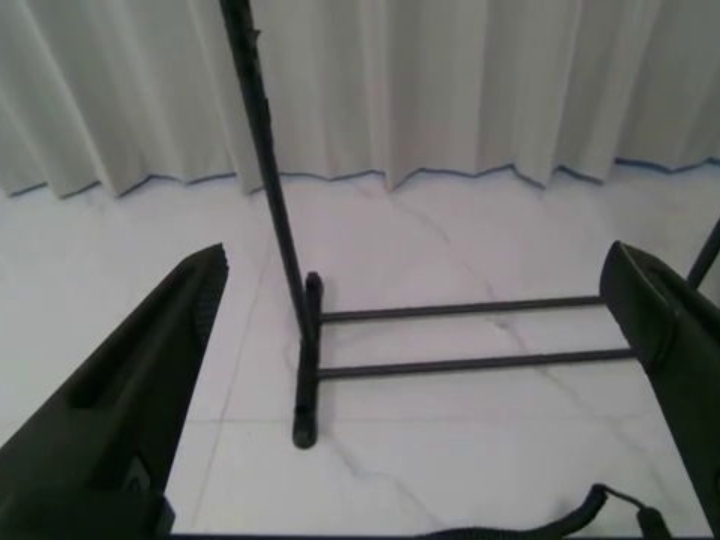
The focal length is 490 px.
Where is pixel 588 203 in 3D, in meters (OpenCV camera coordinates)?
(0.624, -0.182, 1.289)

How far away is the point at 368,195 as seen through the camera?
1371mm

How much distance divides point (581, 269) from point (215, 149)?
1.033m

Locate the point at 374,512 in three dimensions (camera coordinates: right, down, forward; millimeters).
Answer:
(23, 367, 729)

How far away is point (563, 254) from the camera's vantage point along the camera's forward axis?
1.140 meters

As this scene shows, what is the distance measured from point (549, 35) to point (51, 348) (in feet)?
4.340

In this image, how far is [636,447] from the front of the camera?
0.776 m

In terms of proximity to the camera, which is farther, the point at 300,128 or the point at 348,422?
the point at 300,128

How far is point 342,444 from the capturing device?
0.816 meters

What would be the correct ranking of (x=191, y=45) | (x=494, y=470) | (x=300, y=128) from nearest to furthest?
(x=494, y=470) < (x=191, y=45) < (x=300, y=128)

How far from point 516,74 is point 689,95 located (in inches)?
17.92

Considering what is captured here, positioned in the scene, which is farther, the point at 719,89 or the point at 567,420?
the point at 719,89

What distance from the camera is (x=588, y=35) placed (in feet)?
3.704

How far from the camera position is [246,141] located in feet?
4.306

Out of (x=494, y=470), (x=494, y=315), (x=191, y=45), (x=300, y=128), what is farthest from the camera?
(x=300, y=128)

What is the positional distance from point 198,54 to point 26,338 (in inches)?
30.25

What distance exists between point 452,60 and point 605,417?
90.1 centimetres

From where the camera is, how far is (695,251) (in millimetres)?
1121

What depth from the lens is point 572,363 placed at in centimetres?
90.4

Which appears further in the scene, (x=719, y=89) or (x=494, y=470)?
(x=719, y=89)

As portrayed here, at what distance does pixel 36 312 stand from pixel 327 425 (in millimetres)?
743

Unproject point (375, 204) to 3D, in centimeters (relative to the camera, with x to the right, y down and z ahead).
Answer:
(4.7, -18.0, 133.7)

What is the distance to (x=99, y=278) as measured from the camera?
117.7 cm
